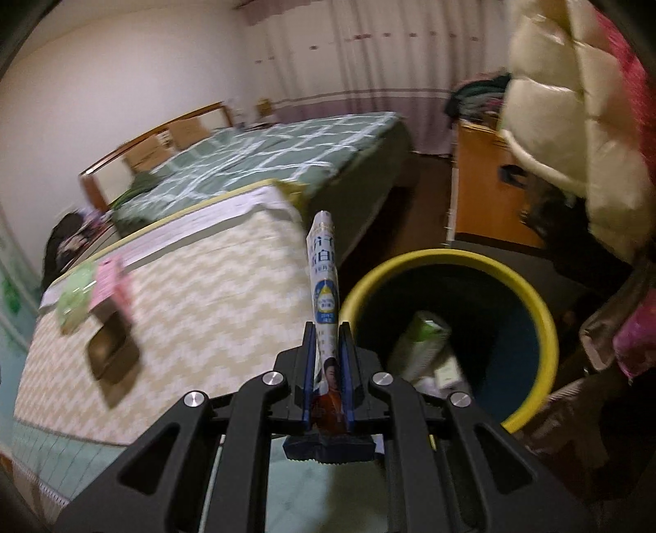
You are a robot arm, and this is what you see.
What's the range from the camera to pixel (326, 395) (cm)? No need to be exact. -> 8 cm.
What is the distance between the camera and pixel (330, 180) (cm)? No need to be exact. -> 92 cm.
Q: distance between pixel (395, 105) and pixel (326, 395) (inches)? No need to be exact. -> 117 in.
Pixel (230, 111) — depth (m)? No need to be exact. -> 2.63 m.
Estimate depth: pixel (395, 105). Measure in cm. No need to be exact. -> 230 cm.
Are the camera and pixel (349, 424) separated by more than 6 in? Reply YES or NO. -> NO.
